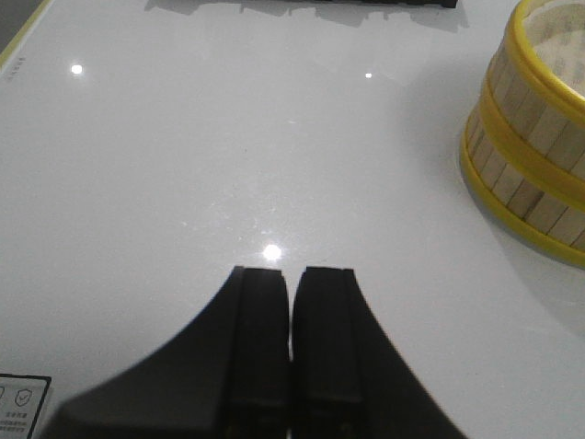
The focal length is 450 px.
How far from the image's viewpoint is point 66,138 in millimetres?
432

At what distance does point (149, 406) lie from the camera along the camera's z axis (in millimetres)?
68

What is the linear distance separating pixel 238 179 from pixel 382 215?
5.16 inches

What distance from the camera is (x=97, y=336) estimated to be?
32.0 cm

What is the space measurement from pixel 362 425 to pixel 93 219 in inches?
13.86

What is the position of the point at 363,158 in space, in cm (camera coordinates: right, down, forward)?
(6.8, -5.8, 42.5)

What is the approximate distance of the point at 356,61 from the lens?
515 mm

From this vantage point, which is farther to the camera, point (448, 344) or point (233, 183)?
point (233, 183)

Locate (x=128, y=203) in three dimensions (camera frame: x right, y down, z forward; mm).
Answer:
(-141, -14, 387)

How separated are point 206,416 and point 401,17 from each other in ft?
1.964

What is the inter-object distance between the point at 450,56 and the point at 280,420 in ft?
1.748

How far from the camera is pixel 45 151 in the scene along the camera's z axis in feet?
1.383

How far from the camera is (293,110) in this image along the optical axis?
462 millimetres

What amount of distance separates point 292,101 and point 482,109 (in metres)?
0.187

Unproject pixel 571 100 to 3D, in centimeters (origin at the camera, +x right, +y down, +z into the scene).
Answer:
(17.3, -7.4, 28.0)

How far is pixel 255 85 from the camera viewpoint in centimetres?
48.6

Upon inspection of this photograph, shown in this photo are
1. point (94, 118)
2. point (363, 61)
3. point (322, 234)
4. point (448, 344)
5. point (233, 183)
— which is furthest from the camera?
point (363, 61)

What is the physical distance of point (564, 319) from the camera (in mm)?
333

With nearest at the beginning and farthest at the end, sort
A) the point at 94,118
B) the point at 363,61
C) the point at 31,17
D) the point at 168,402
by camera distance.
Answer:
the point at 168,402, the point at 94,118, the point at 363,61, the point at 31,17

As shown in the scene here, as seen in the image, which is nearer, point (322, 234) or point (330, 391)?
point (330, 391)

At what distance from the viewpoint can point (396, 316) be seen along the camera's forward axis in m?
0.332

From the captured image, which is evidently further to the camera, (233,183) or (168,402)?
(233,183)

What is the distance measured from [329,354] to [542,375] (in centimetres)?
28.9
